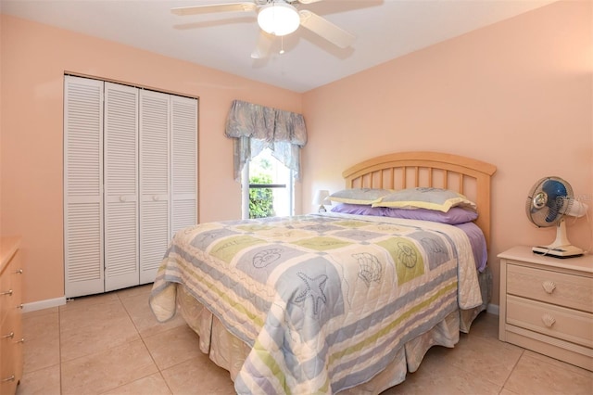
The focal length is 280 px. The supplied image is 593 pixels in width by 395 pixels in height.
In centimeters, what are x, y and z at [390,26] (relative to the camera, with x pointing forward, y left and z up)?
(251, -84, 152)

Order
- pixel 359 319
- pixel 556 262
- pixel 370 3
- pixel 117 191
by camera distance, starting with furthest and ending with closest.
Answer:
pixel 117 191 → pixel 370 3 → pixel 556 262 → pixel 359 319

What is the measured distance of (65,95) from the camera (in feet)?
8.53

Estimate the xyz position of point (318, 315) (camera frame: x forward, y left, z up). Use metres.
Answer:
(1.07, -0.08, -0.45)

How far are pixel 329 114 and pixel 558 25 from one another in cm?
239

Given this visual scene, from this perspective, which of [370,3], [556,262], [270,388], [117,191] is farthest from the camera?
[117,191]

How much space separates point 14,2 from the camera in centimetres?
220

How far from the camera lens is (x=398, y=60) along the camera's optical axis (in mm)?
3141

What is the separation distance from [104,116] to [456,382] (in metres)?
3.55

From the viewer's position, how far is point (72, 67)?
262cm

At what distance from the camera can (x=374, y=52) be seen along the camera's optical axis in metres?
3.01

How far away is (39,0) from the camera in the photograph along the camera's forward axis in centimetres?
217

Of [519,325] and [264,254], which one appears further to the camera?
[519,325]

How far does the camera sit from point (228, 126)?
355cm

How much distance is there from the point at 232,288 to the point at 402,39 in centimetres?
275

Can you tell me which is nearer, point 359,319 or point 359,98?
point 359,319

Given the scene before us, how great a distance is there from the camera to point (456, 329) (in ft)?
6.23

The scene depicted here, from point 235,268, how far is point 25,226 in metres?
2.30

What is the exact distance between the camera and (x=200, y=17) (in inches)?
95.1

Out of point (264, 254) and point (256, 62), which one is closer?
point (264, 254)

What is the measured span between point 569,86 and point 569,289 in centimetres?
150

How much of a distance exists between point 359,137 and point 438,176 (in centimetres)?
112

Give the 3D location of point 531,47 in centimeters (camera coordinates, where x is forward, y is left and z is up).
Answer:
(228, -190, 121)
